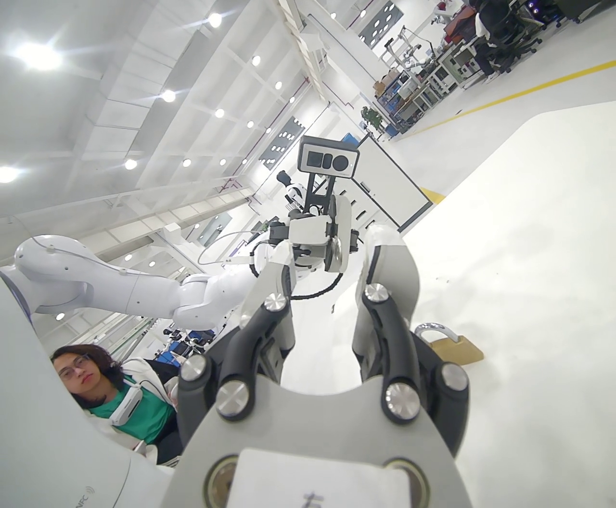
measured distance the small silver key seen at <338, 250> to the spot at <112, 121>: 14.0 ft
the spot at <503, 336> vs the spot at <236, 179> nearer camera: the spot at <503, 336>
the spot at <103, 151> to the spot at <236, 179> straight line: 10.7 ft
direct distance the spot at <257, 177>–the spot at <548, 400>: 21.4 ft
